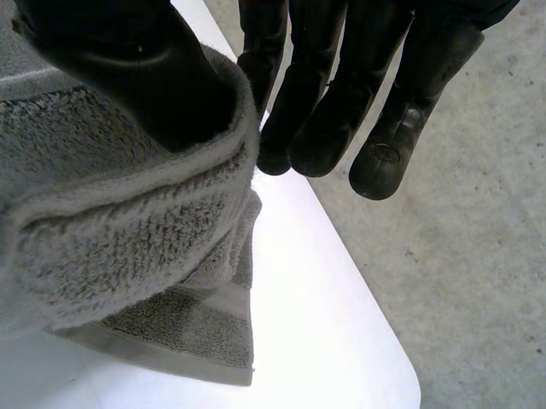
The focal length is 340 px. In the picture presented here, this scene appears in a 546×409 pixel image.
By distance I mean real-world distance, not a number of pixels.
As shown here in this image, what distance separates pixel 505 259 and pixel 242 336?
482 mm

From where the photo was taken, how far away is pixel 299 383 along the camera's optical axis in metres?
0.381

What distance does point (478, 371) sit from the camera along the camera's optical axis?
1.991 feet

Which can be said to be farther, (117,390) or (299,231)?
(299,231)

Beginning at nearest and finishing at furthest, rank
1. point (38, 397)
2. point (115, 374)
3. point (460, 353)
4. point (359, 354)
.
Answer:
point (38, 397) < point (115, 374) < point (359, 354) < point (460, 353)

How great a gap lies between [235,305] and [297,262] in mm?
177

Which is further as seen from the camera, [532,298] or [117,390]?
[532,298]

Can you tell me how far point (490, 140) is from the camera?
554mm

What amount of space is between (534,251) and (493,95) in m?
0.265

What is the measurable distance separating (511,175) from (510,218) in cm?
7.1

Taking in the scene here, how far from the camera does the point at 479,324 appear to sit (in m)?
0.596

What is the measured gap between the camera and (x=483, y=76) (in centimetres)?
54.8

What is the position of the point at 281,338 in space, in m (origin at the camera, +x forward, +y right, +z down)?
(0.397, 0.014, 0.162)

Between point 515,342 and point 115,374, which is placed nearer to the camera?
point 115,374

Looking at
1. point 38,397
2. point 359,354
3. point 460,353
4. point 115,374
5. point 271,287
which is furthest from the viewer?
point 460,353

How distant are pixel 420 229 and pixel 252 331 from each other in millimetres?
408

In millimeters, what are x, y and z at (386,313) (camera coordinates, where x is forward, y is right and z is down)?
(676, 234, 227)

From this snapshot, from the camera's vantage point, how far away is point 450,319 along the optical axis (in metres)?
0.619

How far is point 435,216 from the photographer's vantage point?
610mm

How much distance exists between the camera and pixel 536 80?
0.516m

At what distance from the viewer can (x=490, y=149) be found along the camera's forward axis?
0.556 metres

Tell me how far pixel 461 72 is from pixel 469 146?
0.412 ft

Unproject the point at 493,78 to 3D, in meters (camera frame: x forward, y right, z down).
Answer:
(0.541, 0.364, -0.200)
